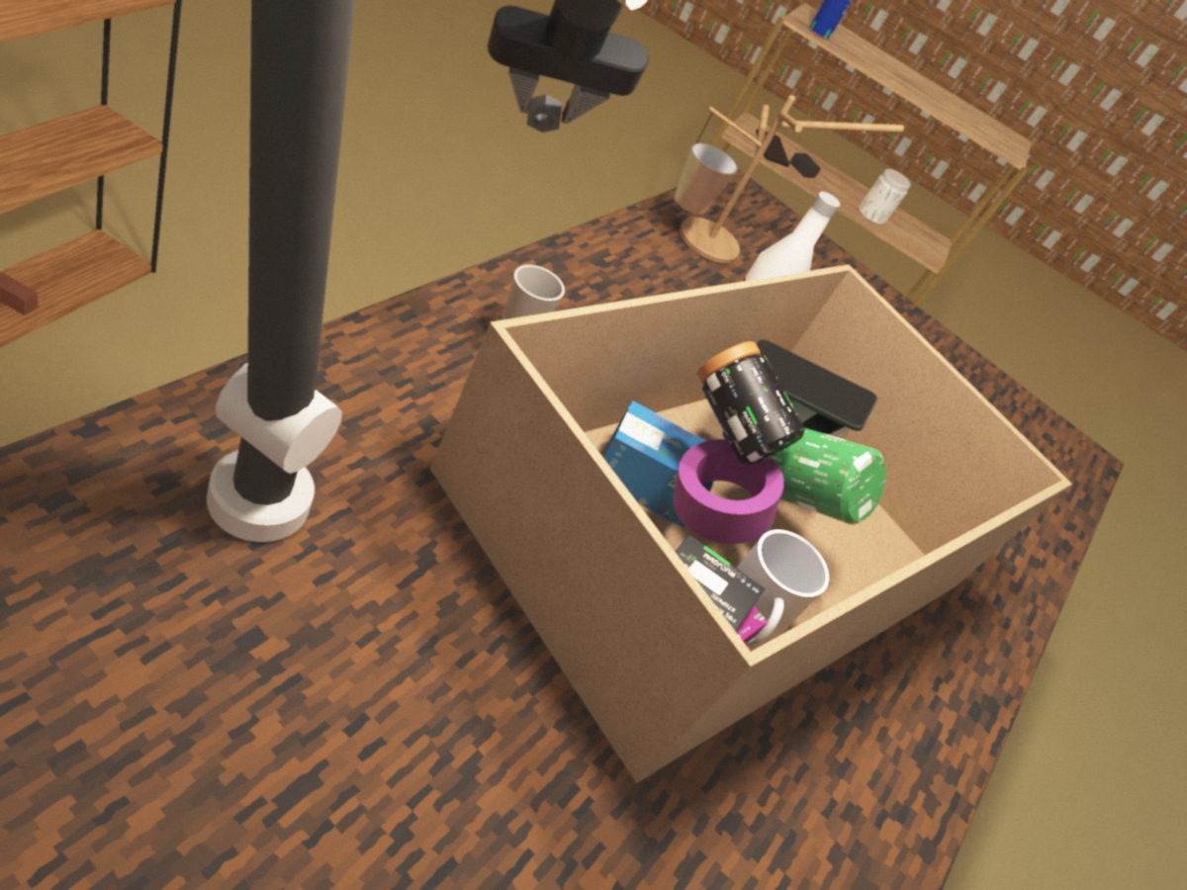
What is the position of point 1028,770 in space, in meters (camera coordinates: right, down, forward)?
(0.958, 0.718, 2.089)

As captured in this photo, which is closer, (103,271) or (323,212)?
(323,212)

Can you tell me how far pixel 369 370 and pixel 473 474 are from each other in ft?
0.735

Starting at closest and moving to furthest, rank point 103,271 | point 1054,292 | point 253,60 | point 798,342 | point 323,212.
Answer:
1. point 253,60
2. point 323,212
3. point 798,342
4. point 103,271
5. point 1054,292

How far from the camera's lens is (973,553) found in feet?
3.535

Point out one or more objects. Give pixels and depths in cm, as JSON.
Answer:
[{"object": "box", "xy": [650, 458], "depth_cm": 108.9}, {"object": "cup", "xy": [703, 178], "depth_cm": 148.5}]

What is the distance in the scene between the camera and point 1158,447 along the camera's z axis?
340.8 centimetres

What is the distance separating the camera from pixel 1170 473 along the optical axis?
130.27 inches

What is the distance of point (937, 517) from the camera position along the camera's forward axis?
4.130ft

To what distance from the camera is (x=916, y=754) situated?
41.22 inches

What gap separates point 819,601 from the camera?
1.145 m

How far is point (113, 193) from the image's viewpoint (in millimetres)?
2192

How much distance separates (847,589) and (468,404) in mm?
539

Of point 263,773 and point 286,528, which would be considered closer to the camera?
point 263,773

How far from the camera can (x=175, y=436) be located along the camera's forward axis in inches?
37.37

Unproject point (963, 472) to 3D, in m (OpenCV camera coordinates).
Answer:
(0.475, 0.035, 1.216)

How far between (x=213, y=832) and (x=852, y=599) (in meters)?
0.556

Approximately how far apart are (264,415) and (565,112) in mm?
404
